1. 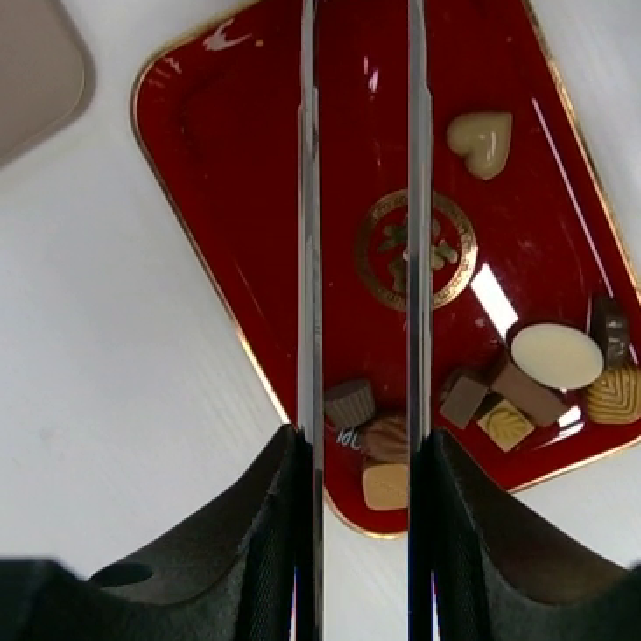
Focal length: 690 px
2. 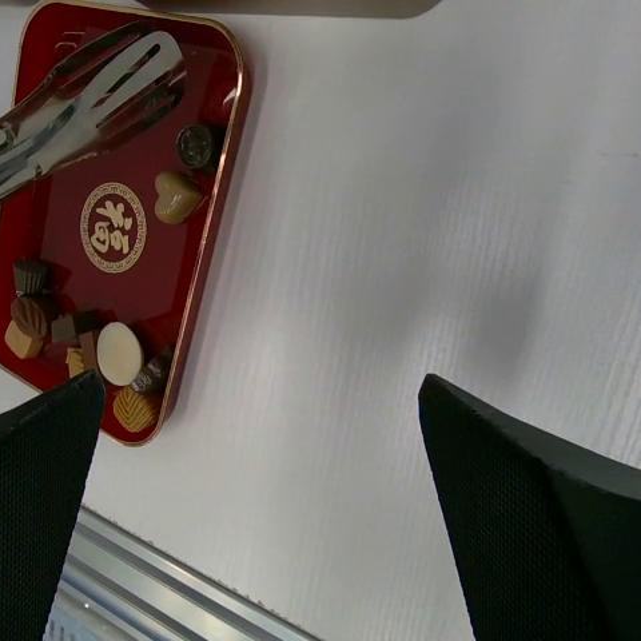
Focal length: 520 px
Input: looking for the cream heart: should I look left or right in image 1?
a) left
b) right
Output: b
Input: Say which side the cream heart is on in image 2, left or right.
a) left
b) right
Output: a
